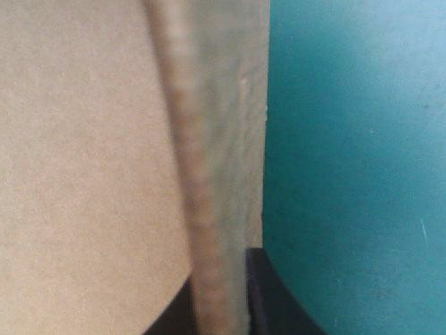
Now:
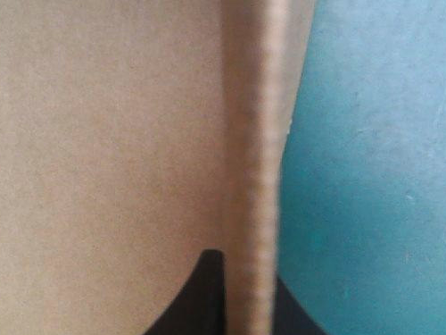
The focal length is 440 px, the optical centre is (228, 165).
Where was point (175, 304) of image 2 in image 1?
on the gripper
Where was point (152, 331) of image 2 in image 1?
on the gripper
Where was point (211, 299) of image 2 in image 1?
on the gripper
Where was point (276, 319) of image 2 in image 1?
on the gripper
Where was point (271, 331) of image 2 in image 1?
on the gripper
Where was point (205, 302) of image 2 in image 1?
on the gripper
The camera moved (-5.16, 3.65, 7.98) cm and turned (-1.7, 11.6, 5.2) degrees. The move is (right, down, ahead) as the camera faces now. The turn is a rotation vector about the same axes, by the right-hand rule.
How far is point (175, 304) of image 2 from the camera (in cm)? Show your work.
In image 1: it moves with the camera, so can't triangulate
Depth ≈ 8.9 cm
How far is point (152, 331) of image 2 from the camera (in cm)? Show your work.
In image 1: it moves with the camera, so can't triangulate
Depth ≈ 7.9 cm
